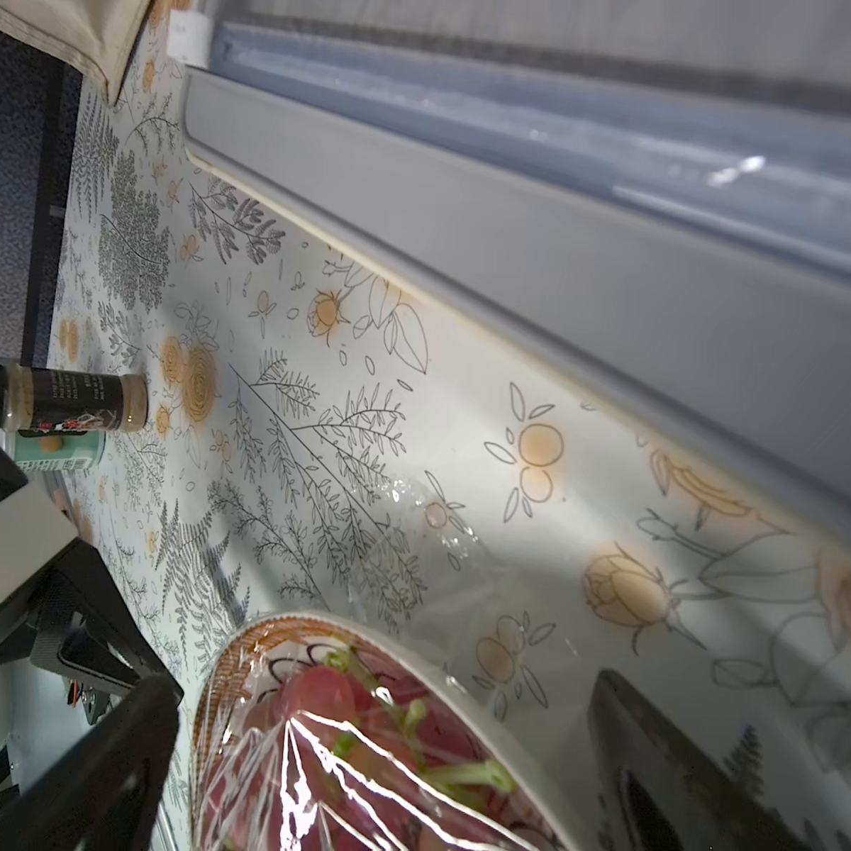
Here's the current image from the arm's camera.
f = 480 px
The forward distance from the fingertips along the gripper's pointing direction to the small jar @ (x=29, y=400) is 0.203 m.
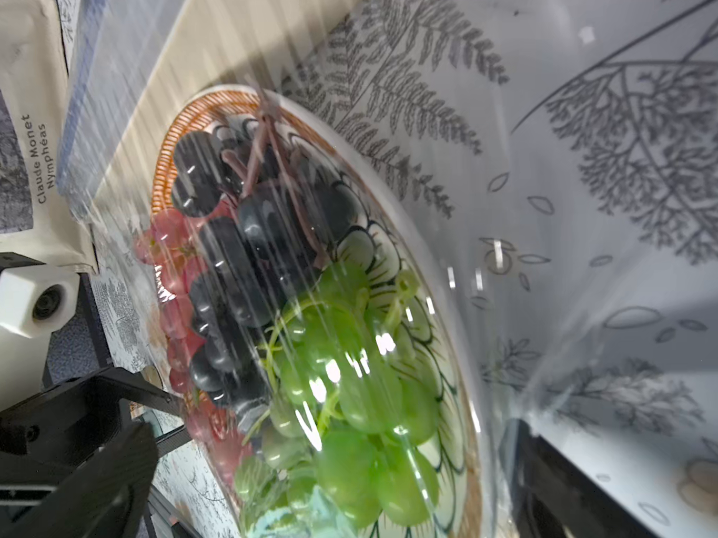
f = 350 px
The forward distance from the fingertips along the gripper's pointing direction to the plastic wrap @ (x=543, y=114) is 0.031 m.
